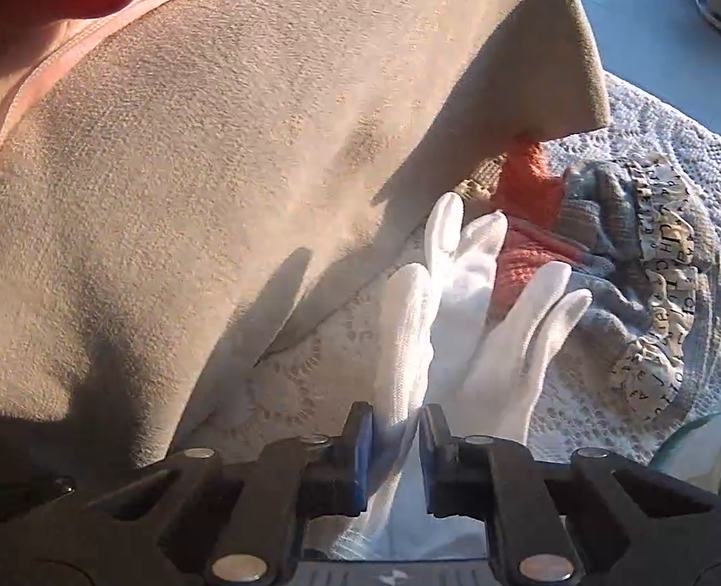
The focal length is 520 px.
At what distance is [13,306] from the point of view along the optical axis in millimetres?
108

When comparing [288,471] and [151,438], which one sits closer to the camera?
[288,471]

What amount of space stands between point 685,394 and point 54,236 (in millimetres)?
230

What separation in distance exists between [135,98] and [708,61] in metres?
1.492

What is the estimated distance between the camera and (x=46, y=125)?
10.3cm

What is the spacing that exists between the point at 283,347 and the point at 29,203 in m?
0.126

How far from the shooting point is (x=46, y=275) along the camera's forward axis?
11.1 cm

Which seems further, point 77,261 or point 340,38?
point 340,38

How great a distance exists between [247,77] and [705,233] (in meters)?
0.206

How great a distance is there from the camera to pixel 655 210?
0.204 metres

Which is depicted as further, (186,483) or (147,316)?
(147,316)

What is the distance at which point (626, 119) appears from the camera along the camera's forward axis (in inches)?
10.38

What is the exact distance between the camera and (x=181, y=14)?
0.376 feet

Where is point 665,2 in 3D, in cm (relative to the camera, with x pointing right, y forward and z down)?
(91.1, 119.8, -89.1)

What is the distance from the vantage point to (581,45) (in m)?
0.197

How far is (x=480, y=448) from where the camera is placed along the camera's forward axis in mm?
90

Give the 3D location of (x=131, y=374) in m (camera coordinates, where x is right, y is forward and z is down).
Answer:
(-0.063, 0.132, 0.022)

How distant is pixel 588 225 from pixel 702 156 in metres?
0.122

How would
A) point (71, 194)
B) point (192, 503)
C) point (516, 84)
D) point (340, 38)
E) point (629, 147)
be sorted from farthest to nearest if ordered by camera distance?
point (629, 147) > point (516, 84) > point (340, 38) > point (71, 194) > point (192, 503)

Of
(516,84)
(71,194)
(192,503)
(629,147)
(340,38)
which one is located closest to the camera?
(192,503)

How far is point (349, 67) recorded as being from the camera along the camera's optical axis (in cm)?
14.9

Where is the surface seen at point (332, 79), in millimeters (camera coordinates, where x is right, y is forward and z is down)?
(-9, 147, -64)
